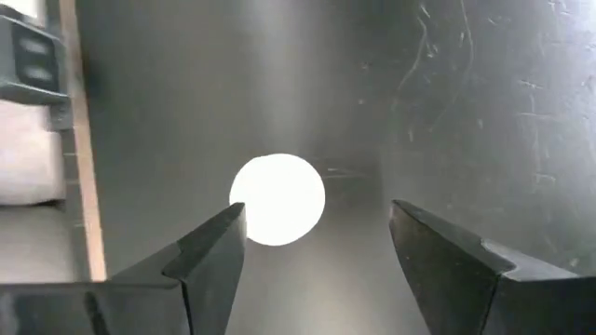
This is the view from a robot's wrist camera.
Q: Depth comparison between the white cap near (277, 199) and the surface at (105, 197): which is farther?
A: The surface at (105, 197).
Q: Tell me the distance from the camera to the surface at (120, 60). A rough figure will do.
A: 23 cm.
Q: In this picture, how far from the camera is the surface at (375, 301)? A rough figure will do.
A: 21 cm.
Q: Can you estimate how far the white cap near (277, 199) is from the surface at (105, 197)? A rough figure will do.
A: 15 cm.
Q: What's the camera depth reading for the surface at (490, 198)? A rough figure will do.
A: 21 cm.
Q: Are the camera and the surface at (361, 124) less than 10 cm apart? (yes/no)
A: No.
